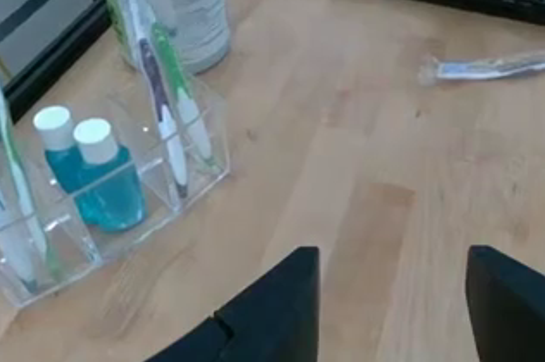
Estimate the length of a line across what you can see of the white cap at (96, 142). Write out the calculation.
Actual size ~ 2.9 cm
Edges: (88, 119), (104, 162)
Size in the image = sqrt((104 - 88)**2 + (162 - 119)**2) = 46 px
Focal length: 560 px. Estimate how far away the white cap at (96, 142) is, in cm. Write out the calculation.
Depth = focal length * actual size / size in the image = 560 * 2.9 / 46 = 35.3 cm
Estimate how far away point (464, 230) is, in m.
0.429
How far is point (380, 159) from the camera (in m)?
0.474
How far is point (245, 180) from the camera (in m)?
0.450
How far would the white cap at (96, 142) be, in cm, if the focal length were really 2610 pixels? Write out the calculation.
Depth = focal length * actual size / size in the image = 2610 * 2.9 / 46 = 164.5 cm
